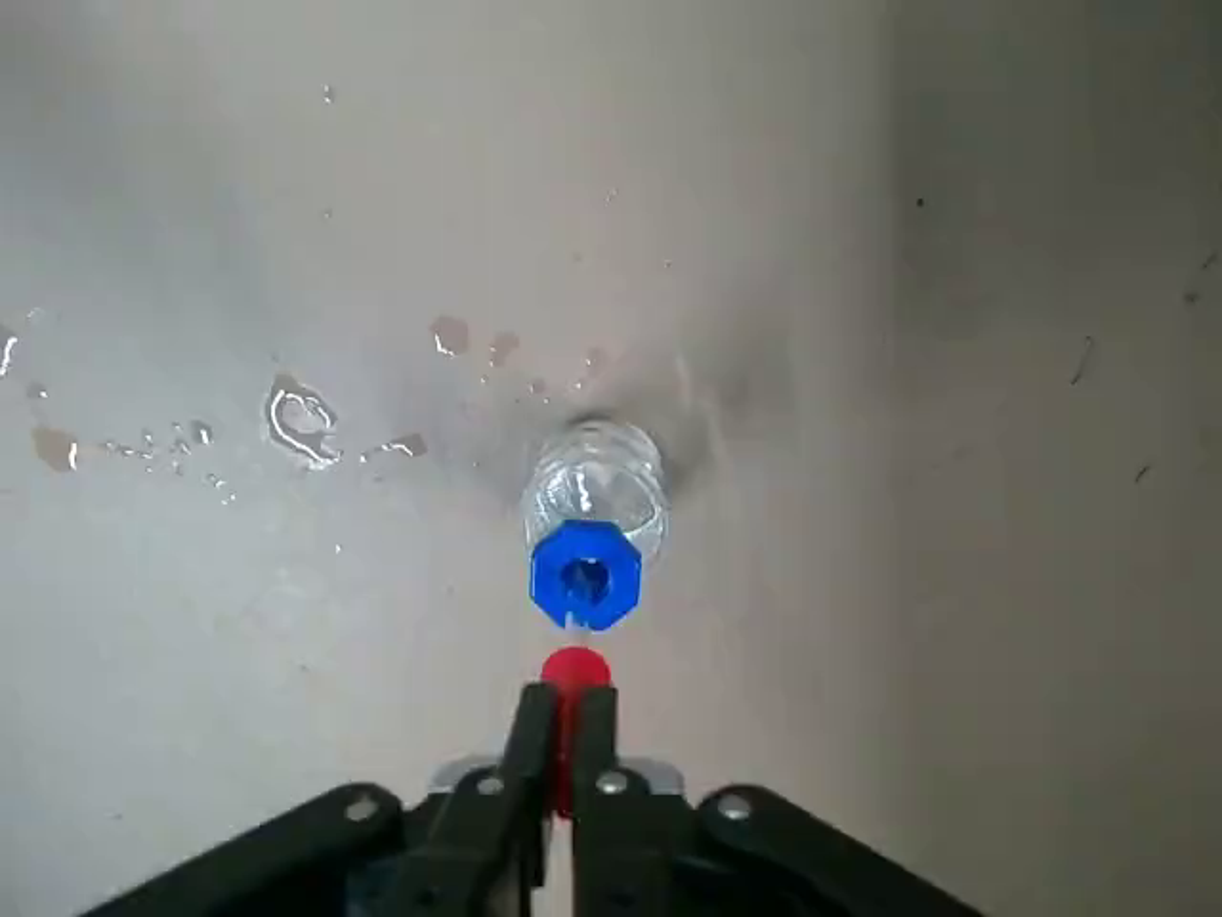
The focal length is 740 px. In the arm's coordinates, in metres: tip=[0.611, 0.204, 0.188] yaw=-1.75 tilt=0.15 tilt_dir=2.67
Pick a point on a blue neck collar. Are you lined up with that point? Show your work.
Blue neck collar: at (585, 575)
Spot straight below the gripper: (584, 653)
Offset right in the picture ≈ -0.005 m
Offset up in the picture ≈ -0.004 m
Picture right, in the arm's axes = (cos(yaw), sin(yaw)) = (cos(-1.75), sin(-1.75)) = (-0.178, -0.984)
Picture up, in the arm's axes = (-sin(yaw), cos(yaw)) = (0.984, -0.178)
Move = offset right × picture right + offset up × picture up = -0.005 × (-0.178, -0.984) + (-0.004) × (0.984, -0.178) = (-0.003, 0.006) m
New position = tip + move = (0.611, 0.204) + (-0.003, 0.006) = (0.608, 0.210) m
Length of the move = √((-0.003)² + 0.006²) = 0.007 m
Lined up (within 0.02 m)? 0.007 < 0.02, so yes
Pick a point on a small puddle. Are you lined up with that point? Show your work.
Small puddle: at (300, 423)
Spot straight below the gripper: (584, 653)
Offset right in the picture ≈ -0.142 m
Offset up in the picture ≈ 0.025 m
Picture right, in the arm's axes = (cos(yaw), sin(yaw)) = (cos(-1.75), sin(-1.75)) = (-0.178, -0.984)
Picture up, in the arm's axes = (-sin(yaw), cos(yaw)) = (0.984, -0.178)
Move = offset right × picture right + offset up × picture up = -0.142 × (-0.178, -0.984) + 0.025 × (0.984, -0.178) = (0.050, 0.135) m
New position = tip + move = (0.611, 0.204) + (0.050, 0.135) = (0.661, 0.339) m
Length of the move = √(0.050² + 0.135²) = 0.144 m
Lined up (within 0.02 m)? 0.144 ≥ 0.02, so no
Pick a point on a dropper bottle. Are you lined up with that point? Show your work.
Dropper bottle: at (600, 476)
Spot straight below the gripper: (584, 653)
Offset right in the picture ≈ -0.002 m
Offset up in the picture ≈ 0.018 m
Picture right, in the arm's axes = (cos(yaw), sin(yaw)) = (cos(-1.75), sin(-1.75)) = (-0.178, -0.984)
Picture up, in the arm's axes = (-sin(yaw), cos(yaw)) = (0.984, -0.178)
Move = offset right × picture right + offset up × picture up = -0.002 × (-0.178, -0.984) + 0.018 × (0.984, -0.178) = (0.018, -0.001) m
New position = tip + move = (0.611, 0.204) + (0.018, -0.001) = (0.629, 0.203) m
Length of the move = √(0.018² + (-0.001)²) = 0.018 m
Lined up (within 0.02 m)? 0.018 < 0.02, so yes
